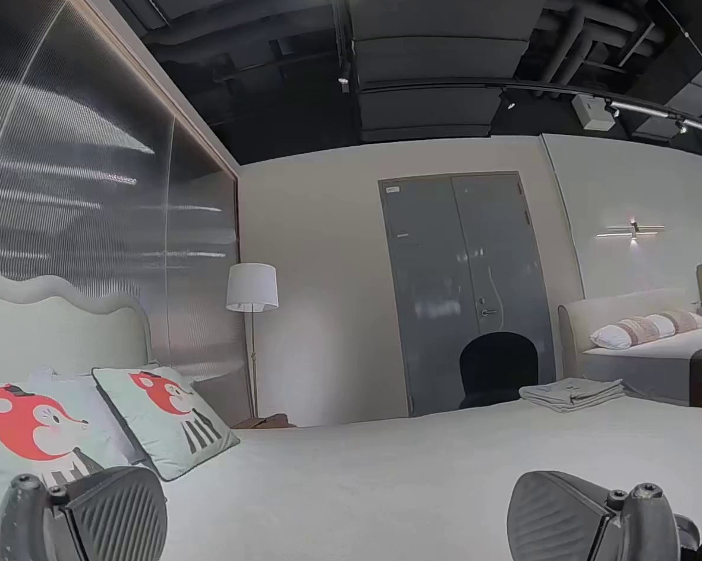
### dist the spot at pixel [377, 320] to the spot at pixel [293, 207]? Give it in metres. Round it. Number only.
1.3

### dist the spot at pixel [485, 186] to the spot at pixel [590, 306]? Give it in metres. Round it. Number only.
1.5

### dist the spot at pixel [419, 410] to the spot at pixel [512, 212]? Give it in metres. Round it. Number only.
2.1

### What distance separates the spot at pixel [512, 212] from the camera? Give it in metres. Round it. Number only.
3.0

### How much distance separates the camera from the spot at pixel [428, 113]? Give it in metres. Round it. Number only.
2.9

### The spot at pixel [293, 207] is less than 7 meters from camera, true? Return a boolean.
True

